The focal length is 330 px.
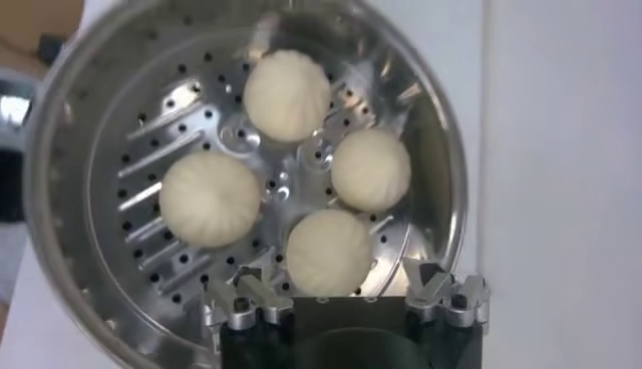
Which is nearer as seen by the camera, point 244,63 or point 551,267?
point 244,63

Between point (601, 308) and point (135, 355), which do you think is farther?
point (601, 308)

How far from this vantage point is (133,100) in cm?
26.6

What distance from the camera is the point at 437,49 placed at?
508mm

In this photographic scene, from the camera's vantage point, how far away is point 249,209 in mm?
245

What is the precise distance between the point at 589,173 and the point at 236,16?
49.5 centimetres

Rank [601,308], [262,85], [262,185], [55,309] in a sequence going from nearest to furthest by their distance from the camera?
[262,85] → [262,185] → [55,309] → [601,308]

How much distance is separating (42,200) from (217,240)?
0.10 m

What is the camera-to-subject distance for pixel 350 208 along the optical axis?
0.972 feet

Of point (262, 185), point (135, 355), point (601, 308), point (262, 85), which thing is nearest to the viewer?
point (135, 355)

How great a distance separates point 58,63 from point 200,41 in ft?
0.37

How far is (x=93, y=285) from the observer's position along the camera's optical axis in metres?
0.22

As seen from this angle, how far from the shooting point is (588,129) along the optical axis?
0.46 meters

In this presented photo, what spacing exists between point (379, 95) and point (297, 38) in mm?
91

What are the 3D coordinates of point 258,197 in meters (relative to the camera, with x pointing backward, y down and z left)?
(-0.257, 0.007, 0.051)

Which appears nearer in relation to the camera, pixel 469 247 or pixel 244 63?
pixel 244 63

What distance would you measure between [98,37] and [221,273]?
0.603ft

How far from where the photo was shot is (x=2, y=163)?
73.9cm

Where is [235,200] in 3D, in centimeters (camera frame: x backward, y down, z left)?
(-23.7, 0.8, 6.4)

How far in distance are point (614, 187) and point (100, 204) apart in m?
0.61

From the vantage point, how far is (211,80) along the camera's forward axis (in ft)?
0.94

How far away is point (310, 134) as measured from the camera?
27.8 centimetres

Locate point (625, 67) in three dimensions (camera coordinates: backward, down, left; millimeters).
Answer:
(-450, -164, -409)
